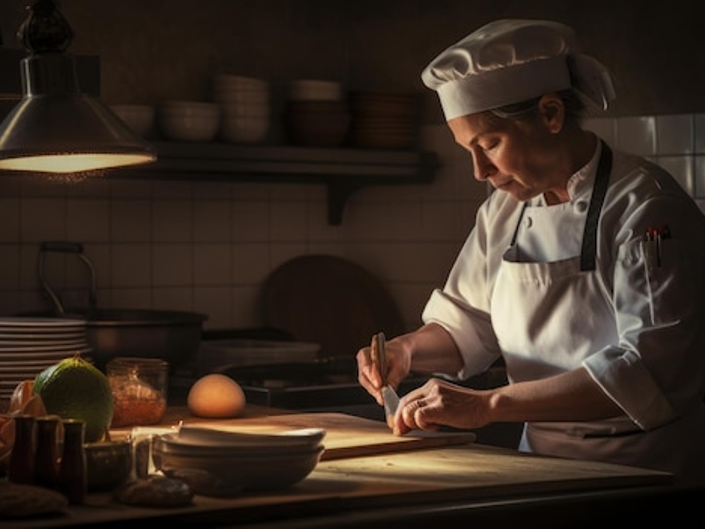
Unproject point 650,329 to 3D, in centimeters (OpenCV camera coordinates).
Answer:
(59, 13, 298)

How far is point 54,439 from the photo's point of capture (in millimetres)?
2277

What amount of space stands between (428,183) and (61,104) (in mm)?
3091

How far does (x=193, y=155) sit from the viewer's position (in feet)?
16.3

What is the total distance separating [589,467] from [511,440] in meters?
1.74

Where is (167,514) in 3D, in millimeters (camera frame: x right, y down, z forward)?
(-266, 360, 2164)

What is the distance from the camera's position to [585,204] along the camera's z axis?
3.26 metres

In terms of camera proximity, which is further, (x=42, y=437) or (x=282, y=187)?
(x=282, y=187)

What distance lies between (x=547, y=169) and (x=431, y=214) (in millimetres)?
2396

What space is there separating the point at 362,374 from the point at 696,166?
2.00 metres

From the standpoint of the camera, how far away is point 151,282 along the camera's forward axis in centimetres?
534

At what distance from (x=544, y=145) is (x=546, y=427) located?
2.02ft

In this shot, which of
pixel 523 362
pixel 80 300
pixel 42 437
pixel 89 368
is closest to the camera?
pixel 42 437

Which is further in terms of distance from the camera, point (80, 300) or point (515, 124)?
point (80, 300)

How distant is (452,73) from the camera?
3.28 meters

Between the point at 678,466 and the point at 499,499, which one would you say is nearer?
the point at 499,499

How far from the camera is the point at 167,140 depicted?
16.4ft

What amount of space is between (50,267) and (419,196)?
1.45 m

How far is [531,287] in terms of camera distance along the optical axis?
10.9 feet

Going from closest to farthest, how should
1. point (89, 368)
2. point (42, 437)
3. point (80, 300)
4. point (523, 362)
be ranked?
1. point (42, 437)
2. point (89, 368)
3. point (523, 362)
4. point (80, 300)

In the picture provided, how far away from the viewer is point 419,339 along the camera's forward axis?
3.53 meters

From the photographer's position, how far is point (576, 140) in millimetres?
3279

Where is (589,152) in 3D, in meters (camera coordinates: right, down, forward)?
(0.52, -0.24, 3.30)
